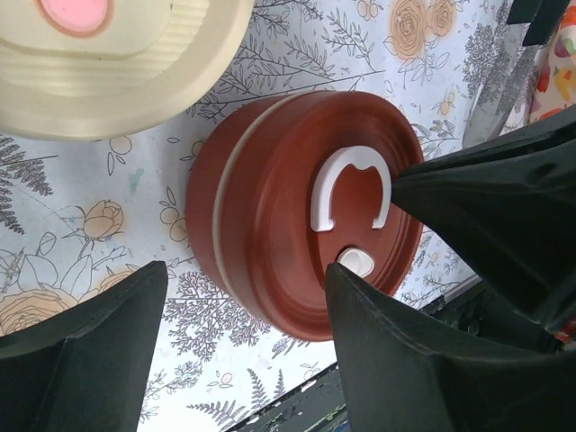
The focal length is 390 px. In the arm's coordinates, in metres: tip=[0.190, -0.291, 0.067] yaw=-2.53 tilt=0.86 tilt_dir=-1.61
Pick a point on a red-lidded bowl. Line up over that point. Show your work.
Red-lidded bowl: pixel (291, 150)
Going straight down, the gripper lands at: (238, 265)
Gap right in the picture ≈ 0.018 m
Gap up in the picture ≈ 0.045 m
Picture right, in the arm's axes = (cos(yaw), sin(yaw)) = (cos(-2.53), sin(-2.53)) = (-0.819, -0.574)
Picture up, in the arm's axes = (-sin(yaw), cos(yaw)) = (0.574, -0.819)
Move = gap right × picture right + gap up × picture up = 0.018 × (-0.819, -0.574) + 0.045 × (0.574, -0.819) = (0.011, -0.047) m
New position = tip + move = (0.190, -0.291) + (0.011, -0.047) = (0.201, -0.338) m
Length of the move = √(0.011² + (-0.047)²) = 0.048 m
Lined up before moving (within 0.02 m)? 0.048 ≥ 0.02, so no
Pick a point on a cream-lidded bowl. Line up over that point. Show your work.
Cream-lidded bowl: pixel (52, 69)
Going straight down, the gripper lands at: (238, 265)
Gap right in the picture ≈ -0.061 m
Gap up in the picture ≈ 0.067 m
Picture right, in the arm's axes = (cos(yaw), sin(yaw)) = (cos(-2.53), sin(-2.53)) = (-0.819, -0.574)
Picture up, in the arm's axes = (-sin(yaw), cos(yaw)) = (0.574, -0.819)
Move = gap right × picture right + gap up × picture up = -0.061 × (-0.819, -0.574) + 0.067 × (0.574, -0.819) = (0.088, -0.020) m
New position = tip + move = (0.190, -0.291) + (0.088, -0.020) = (0.278, -0.311) m
Length of the move = √(0.088² + (-0.020)²) = 0.090 m
Lined up before moving (within 0.02 m)? 0.090 ≥ 0.02, so no
